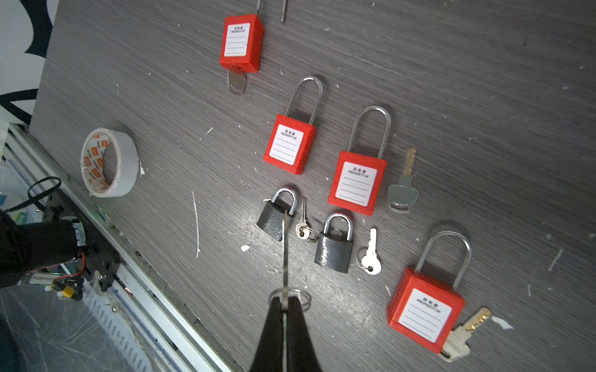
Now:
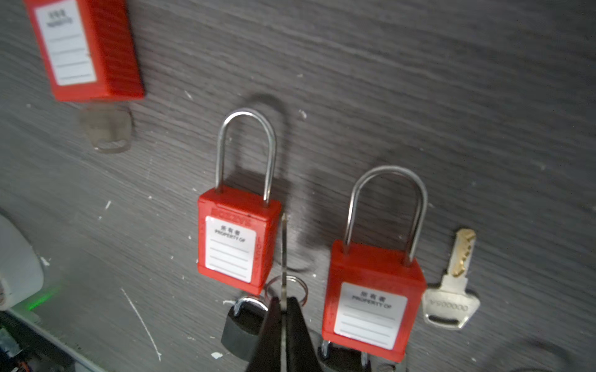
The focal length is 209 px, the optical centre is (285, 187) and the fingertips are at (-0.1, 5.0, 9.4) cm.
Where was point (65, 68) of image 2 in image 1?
[231, 49]
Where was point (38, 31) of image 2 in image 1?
[226, 33]
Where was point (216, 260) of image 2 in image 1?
[276, 151]
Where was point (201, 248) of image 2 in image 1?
[269, 143]
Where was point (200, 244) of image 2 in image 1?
[270, 141]
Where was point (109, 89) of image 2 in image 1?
[250, 60]
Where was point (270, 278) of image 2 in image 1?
[304, 170]
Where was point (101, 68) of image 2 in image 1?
[250, 51]
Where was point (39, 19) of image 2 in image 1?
[228, 29]
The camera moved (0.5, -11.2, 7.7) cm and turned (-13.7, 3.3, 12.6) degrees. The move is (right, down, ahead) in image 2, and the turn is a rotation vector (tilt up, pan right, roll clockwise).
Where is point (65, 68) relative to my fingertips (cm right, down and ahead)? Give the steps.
Match in image 1: (231, 49)
Lens distortion: small
Corrected for the turn = (231, 49) rotated by (13.7, -3.3, -12.6) degrees = (162, -20)
Shift in x = 162 - 65 = 97 px
Pixels from centre = 162 - 285 = -123 px
Depth = (focal length * move right - pixels from centre * move ahead) / shift = (209 * 0.5 - (-123) * 7.7) / 97 = (104.5 - (-947.1)) / 97 = 1051.6 / 97 = 10.8 cm
Right of the camera ≈ -11.3 cm
Down from the camera ≈ -5.8 cm
Offset = (right, down, depth) - fingertips = (-11.3, -5.8, 10.8) - (-0.1, 5.0, 9.4) = (-11.2, -10.8, 1.4) cm
Would the fingertips close on that exact spot? no
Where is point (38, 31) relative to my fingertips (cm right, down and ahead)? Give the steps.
Match in image 1: (226, 33)
Lens distortion: small
Corrected for the turn = (226, 33) rotated by (13.7, -3.3, -12.6) degrees = (149, -43)
Shift in x = 149 - 38 = 111 px
Pixels from centre = 149 - 285 = -136 px
Depth = (focal length * move right - pixels from centre * move ahead) / shift = (209 * 0.5 - (-136) * 7.7) / 111 = (104.5 - (-1047.2)) / 111 = 1151.7 / 111 = 10.4 cm
Right of the camera ≈ -12.2 cm
Down from the camera ≈ -7.4 cm
Offset = (right, down, depth) - fingertips = (-12.2, -7.4, 10.4) - (-0.1, 5.0, 9.4) = (-12.1, -12.4, 1.0) cm
Would the fingertips close on that exact spot? no
